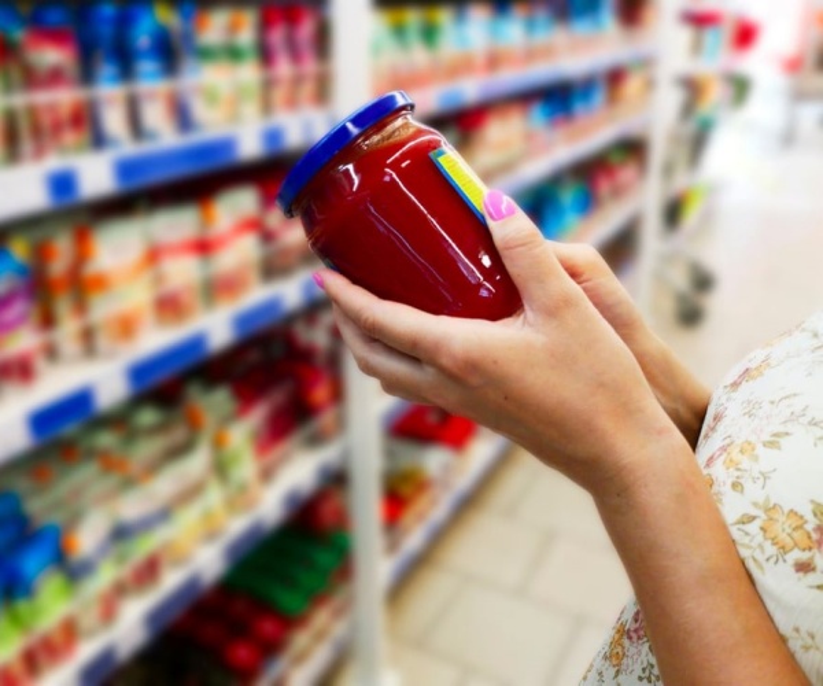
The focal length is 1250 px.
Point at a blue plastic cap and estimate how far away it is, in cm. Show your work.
Pixel: (338, 144)
Endpoints: (277, 196), (402, 91)
Size in pixels = √((402 - 277)² + (196 - 91)²) = 163 px
Actual size ≈ 6.8 cm
Distance = focal length · actual size / size in pixels = 1250 · 6.8 / 163 = 52.1 cm
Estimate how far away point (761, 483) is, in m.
0.474
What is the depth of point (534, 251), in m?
0.482
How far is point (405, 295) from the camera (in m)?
0.517
